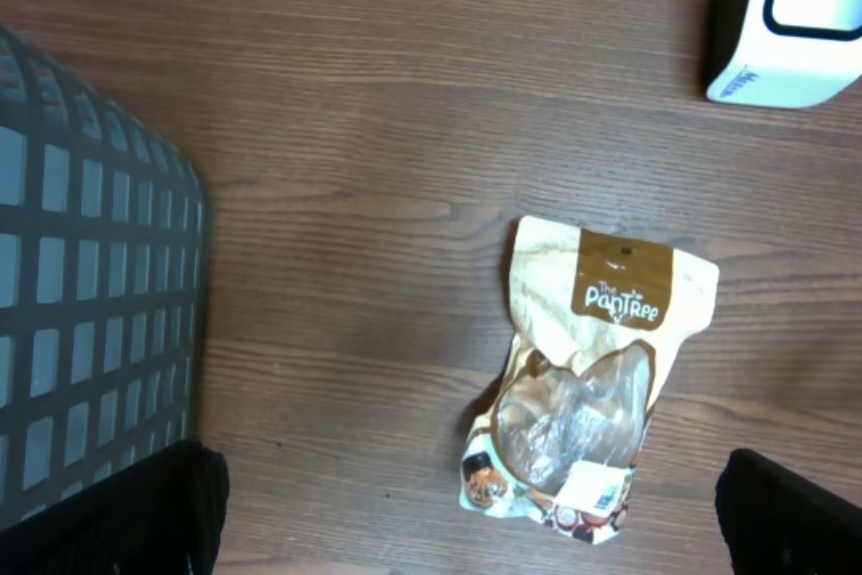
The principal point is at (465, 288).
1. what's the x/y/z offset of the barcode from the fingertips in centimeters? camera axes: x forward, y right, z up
[27.8, 10.3, -11.7]
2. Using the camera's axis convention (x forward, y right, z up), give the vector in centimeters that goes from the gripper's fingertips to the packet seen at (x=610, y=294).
[25.8, 9.9, 3.0]
